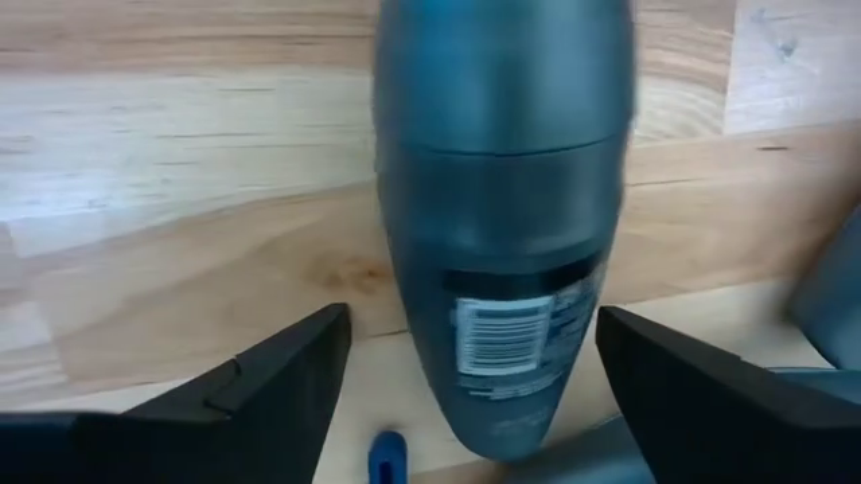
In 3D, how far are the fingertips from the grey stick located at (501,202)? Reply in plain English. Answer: The distance from the fingertips to the grey stick located at (501,202) is 5 cm.
